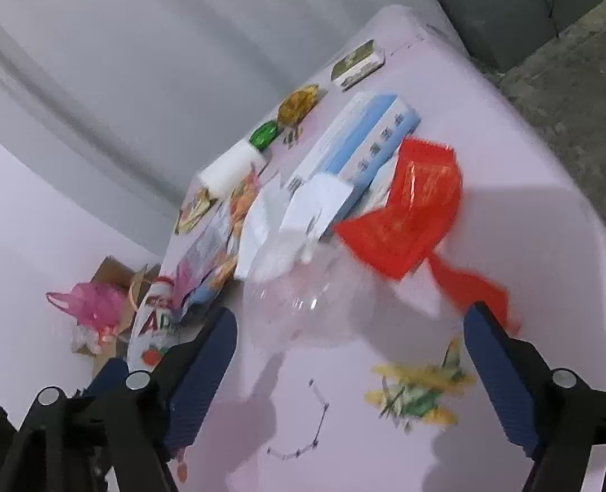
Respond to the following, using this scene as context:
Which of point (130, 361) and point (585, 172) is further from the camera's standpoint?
point (585, 172)

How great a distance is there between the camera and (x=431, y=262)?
0.191 m

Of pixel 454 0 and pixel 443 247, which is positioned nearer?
pixel 443 247

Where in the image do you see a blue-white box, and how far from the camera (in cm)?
(368, 142), 26.8 cm

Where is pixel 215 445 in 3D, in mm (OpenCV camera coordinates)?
(-85, 184, 277)

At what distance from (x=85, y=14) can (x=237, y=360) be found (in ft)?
3.939

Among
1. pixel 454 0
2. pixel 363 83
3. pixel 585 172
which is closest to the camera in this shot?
pixel 363 83

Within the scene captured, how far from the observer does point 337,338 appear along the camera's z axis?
240 mm

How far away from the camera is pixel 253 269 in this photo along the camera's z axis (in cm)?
26.7

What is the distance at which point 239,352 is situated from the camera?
319mm

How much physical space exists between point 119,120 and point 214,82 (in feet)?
1.311

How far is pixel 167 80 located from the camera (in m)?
1.026

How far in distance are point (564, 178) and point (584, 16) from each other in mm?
1152

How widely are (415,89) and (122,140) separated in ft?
3.917

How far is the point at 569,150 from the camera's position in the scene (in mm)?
609

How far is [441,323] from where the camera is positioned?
7.28 inches

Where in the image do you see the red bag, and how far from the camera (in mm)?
(407, 209), 229 mm

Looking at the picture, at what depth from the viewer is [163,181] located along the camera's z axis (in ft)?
4.375

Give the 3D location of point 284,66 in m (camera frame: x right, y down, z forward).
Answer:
(-0.074, -0.584, 1.035)

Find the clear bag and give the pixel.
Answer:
[306, 305]
